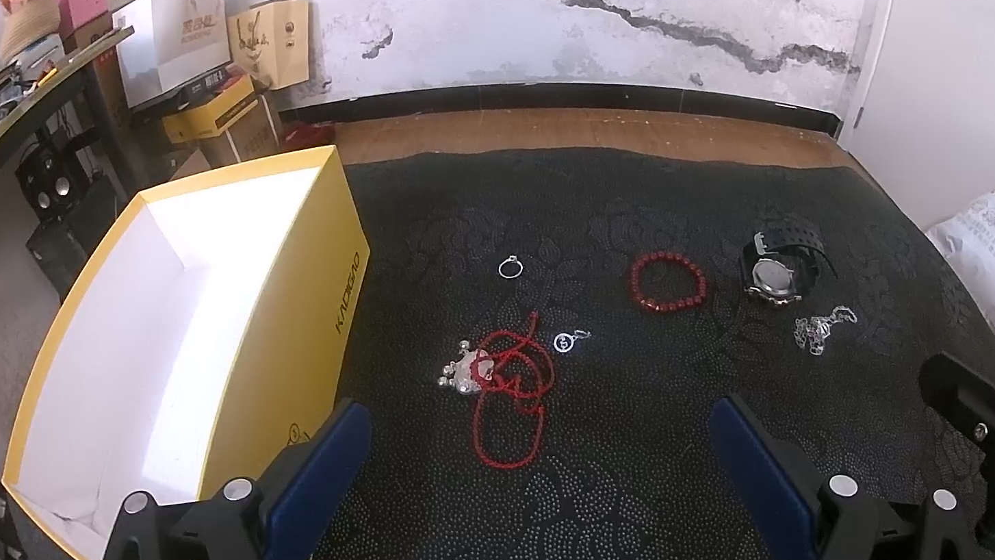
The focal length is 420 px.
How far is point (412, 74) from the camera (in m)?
1.411
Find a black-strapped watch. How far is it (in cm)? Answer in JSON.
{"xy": [775, 276], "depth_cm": 30.1}
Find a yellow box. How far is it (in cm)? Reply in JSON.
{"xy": [190, 354], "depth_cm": 26.3}
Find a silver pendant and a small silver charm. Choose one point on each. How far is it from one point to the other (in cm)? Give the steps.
Silver pendant: pixel (562, 341), depth ≈ 28.3 cm
Small silver charm: pixel (460, 378), depth ≈ 26.4 cm
Gap across the image ≈ 7.1 cm
Depth gap = 28.3 - 26.4 = 1.9 cm
Total distance = √(gap across the image² + depth gap²) = √(7.1² + 1.9²) = 7.3 cm
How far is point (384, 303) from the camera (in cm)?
30.8
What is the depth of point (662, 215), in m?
0.380
